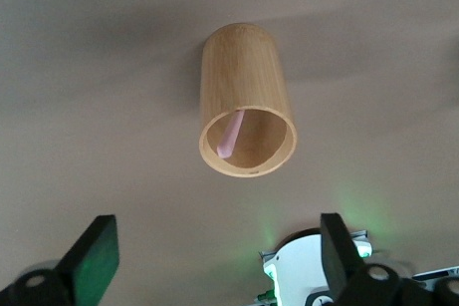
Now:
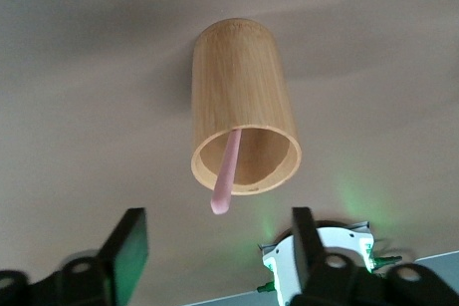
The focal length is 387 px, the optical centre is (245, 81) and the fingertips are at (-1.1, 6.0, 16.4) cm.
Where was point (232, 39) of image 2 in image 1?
[237, 38]
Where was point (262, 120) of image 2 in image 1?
[262, 102]
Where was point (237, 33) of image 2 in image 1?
[242, 34]
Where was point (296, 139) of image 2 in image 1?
[292, 121]
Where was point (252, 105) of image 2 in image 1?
[254, 90]
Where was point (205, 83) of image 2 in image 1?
[213, 75]
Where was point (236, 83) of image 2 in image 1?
[240, 73]
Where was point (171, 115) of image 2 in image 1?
[180, 113]
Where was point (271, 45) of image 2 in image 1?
[272, 46]
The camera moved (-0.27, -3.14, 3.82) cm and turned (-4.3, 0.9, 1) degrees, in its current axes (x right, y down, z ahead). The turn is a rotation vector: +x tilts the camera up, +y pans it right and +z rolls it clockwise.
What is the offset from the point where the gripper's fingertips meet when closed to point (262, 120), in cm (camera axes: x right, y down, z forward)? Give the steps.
Match in image 1: (262, 102)
Lens distortion: small
Corrected for the turn = (262, 102) rotated by (4.3, -0.9, -1) degrees = (256, 73)
Parallax in y = 73 − 120 = -47 px
Pixels from centre = 73 − 81 = -8 px
Depth = (focal length × move down − pixels from centre × move ahead) / parallax = (387 × (-3.14) − (-8) × 3.82) / (-47) = (-1215.18 − (-30.56)) / (-47) = -1184.62 / (-47) = 25.2 cm
Right of the camera = (x − centre x) × depth / focal length = (262 − 245) × 25.2 / 387 = 1.1 cm
Down from the camera = (y − centre y) × depth / focal length = (120 − 81) × 25.2 / 387 = 2.5 cm
From the fingertips = (right, down, depth) − fingertips = (1.1, 2.5, 25.2) − (-1.1, 6.0, 16.4) = (2.2, -3.5, 8.8) cm
Between the fingers? no
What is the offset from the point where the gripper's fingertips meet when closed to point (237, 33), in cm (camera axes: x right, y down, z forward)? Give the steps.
Match in image 1: (242, 34)
Lens distortion: small
Corrected for the turn = (242, 34) rotated by (4.3, -0.9, -1) degrees = (235, 4)
Parallax in y = 4 − 33 = -29 px
Pixels from centre = 4 − 81 = -77 px
Depth = (focal length × move down − pixels from centre × move ahead) / parallax = (387 × (-3.14) − (-77) × 3.82) / (-29) = (-1215.18 − (-294.14)) / (-29) = -921.04 / (-29) = 31.8 cm
Right of the camera = (x − centre x) × depth / focal length = (237 − 245) × 31.8 / 387 = -0.7 cm
Down from the camera = (y − centre y) × depth / focal length = (33 − 81) × 31.8 / 387 = -3.9 cm
From the fingertips = (right, down, depth) − fingertips = (-0.7, -3.9, 31.8) − (-1.1, 6.0, 16.4) = (0.4, -9.9, 15.4) cm
Between the fingers? no
